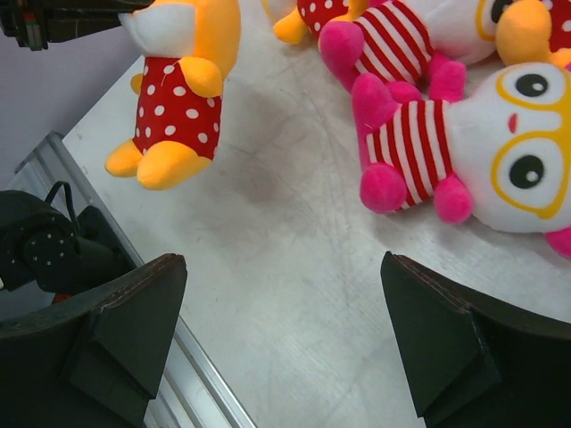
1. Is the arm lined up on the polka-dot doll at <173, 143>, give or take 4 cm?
No.
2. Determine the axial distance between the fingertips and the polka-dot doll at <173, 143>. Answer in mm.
About 119 mm.
